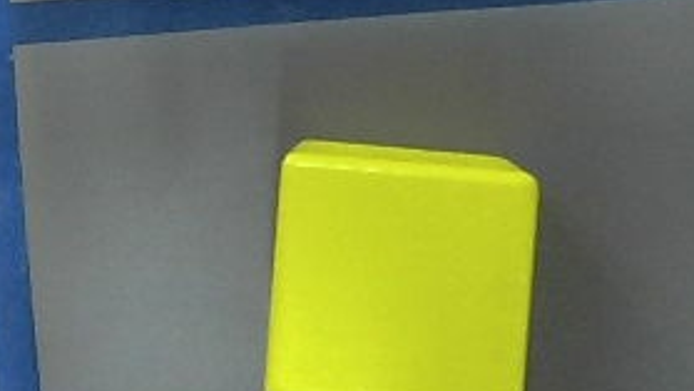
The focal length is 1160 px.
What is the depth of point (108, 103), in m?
0.278
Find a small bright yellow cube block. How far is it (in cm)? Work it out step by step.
Position in the image: (404, 280)
Endpoints: (272, 270), (534, 295)
Apparent span = sqrt((534 - 272)^2 + (295 - 270)^2) = 263 px
True span ≈ 5.1 cm
Depth = focal length * true span / apparent span = 1160 * 5.1 / 263 = 22.5 cm
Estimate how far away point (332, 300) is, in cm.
22.7
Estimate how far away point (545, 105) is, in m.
0.274
